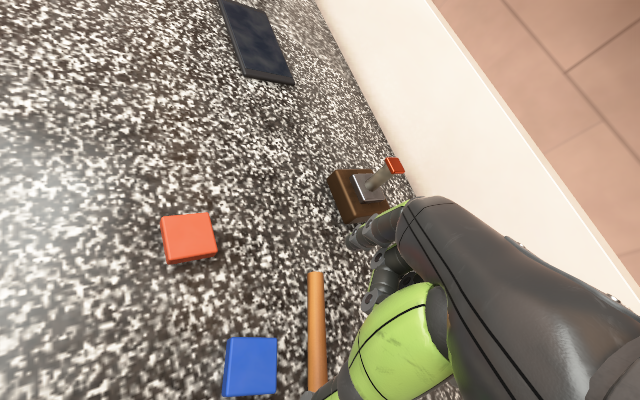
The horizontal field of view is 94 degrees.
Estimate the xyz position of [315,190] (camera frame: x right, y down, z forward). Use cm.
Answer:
(-0.7, -1.6, 49.1)

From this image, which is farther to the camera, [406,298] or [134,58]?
[134,58]

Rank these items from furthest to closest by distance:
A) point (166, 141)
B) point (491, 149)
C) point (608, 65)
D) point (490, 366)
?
point (608, 65) > point (491, 149) > point (166, 141) > point (490, 366)

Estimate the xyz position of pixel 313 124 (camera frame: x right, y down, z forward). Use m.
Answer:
(-0.012, -0.145, 0.574)

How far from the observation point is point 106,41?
16.64 inches

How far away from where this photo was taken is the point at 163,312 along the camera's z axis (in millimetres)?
300

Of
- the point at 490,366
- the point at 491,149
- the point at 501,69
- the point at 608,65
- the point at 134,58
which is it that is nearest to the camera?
the point at 490,366

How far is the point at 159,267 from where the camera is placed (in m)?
0.318

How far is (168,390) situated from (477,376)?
0.985ft

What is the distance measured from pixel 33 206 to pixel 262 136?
0.293 meters

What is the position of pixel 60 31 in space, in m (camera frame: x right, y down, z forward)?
(-0.341, -0.222, 0.393)

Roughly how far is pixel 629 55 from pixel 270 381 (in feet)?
3.210

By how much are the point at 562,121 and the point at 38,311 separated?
3.471ft

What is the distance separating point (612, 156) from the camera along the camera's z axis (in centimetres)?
70.8

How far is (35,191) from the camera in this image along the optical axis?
0.965ft

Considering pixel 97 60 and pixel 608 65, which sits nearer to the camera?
pixel 97 60

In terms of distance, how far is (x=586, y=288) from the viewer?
7.1 centimetres

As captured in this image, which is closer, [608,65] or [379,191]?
[379,191]

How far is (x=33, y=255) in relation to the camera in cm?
27.0

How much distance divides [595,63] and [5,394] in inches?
44.50

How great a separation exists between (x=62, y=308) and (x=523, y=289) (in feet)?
1.126

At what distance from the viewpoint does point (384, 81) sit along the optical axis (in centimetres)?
67.6

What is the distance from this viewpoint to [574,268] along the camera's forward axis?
1.414 ft
